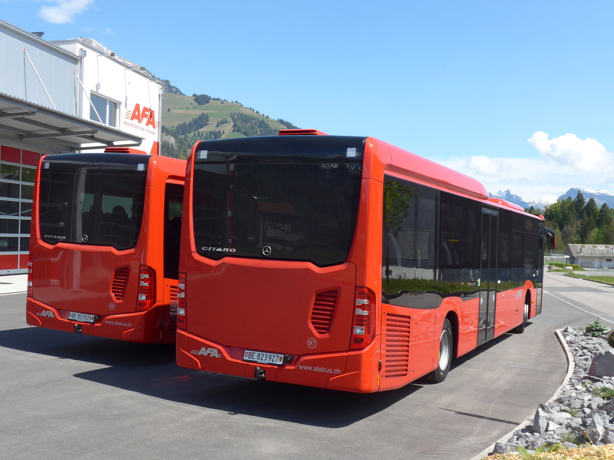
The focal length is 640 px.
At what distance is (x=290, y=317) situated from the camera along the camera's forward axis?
672 cm

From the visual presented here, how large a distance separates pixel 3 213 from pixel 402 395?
20275 mm

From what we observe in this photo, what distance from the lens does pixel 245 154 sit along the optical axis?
7.16m

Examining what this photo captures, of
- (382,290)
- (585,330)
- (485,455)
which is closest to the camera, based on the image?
(485,455)

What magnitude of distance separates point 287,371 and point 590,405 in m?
3.33

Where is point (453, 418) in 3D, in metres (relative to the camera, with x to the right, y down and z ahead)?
(1.60, 2.07, 7.00)

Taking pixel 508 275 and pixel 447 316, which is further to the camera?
pixel 508 275

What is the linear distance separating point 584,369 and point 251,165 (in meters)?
6.46

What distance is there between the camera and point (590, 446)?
5285mm

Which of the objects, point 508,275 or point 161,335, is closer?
point 161,335

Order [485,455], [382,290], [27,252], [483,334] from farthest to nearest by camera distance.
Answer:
[27,252]
[483,334]
[382,290]
[485,455]

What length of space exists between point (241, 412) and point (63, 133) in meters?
18.1

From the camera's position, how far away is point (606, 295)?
36.3 meters

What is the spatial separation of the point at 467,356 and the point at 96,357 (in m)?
6.40

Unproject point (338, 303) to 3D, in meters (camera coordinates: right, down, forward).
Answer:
(0.32, 0.75, 6.51)

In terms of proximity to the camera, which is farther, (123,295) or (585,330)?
(585,330)

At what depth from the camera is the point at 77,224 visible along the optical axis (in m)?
9.36

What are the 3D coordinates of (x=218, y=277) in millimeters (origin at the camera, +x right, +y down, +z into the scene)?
(-988, 530, 7137)

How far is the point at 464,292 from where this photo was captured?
9664 millimetres

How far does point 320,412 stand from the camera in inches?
277

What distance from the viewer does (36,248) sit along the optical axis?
379 inches

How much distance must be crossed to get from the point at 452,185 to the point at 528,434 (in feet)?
13.8

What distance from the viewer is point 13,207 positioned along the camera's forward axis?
24266mm
